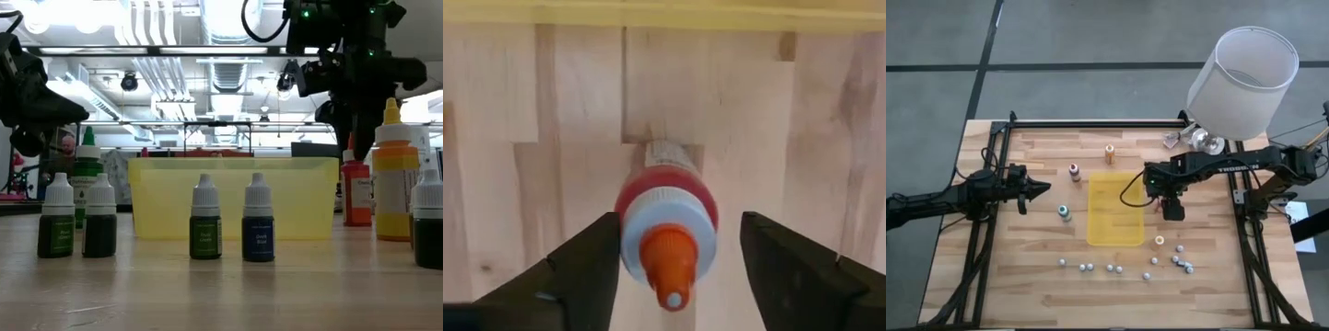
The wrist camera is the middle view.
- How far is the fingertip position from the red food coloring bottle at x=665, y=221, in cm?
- approx. 1.5 cm
